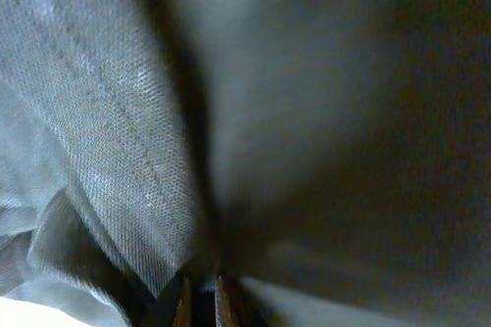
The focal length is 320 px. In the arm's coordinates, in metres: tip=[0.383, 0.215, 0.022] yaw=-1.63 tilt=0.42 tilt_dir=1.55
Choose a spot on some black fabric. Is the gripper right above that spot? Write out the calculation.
Black fabric: pixel (270, 140)
Where the gripper would land: (210, 275)
Error right in the picture ≈ 0.011 m
Error up in the picture ≈ 0.042 m
Picture right, in the arm's axes = (cos(yaw), sin(yaw)) = (cos(-1.63), sin(-1.63)) = (-0.059, -0.998)
Picture up, in the arm's axes = (-sin(yaw), cos(yaw)) = (0.998, -0.059)
Move = error right × picture right + error up × picture up = 0.011 × (-0.059, -0.998) + 0.042 × (0.998, -0.059) = (0.041, -0.013) m
New position = tip + move = (0.383, 0.215) + (0.041, -0.013) = (0.424, 0.202) m
Length of the move = √(0.041² + (-0.013)²) = 0.043 m
Lined up (within 0.02 m)? 0.043 ≥ 0.02, so no
